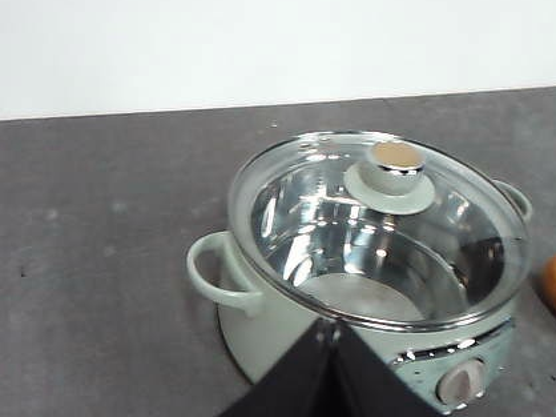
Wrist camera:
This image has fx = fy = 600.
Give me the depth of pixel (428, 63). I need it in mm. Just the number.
931
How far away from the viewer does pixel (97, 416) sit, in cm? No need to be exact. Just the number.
47
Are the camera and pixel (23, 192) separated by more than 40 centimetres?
Yes
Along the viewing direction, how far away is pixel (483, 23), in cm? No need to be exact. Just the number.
91
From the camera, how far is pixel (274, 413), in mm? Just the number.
89
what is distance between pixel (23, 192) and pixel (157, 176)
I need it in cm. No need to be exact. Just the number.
14
